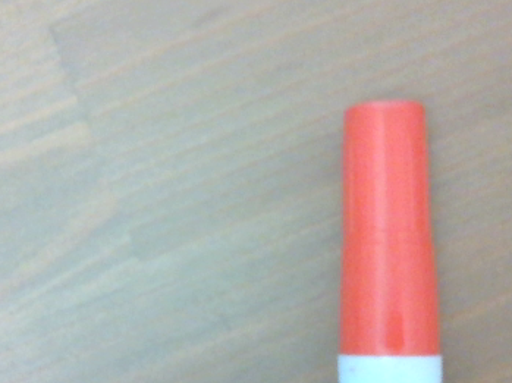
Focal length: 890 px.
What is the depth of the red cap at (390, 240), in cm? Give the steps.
Actual span ~ 4.0 cm
Endpoints: (390, 101), (390, 354)
Span in the image = 354 - 101 = 253 px
Depth = focal length * actual span / span in the image = 890 * 4.0 / 253 = 14.1 cm
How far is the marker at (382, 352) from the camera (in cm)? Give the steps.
Actual span ~ 1.5 cm
Endpoints: (341, 353), (439, 351)
Span in the image = sqrt((439 - 341)**2 + (353 - 351)**2) = 98 px
Depth = focal length * actual span / span in the image = 890 * 1.5 / 98 = 13.6 cm
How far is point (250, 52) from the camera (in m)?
0.156
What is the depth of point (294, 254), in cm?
15.3
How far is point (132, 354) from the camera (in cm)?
15.4
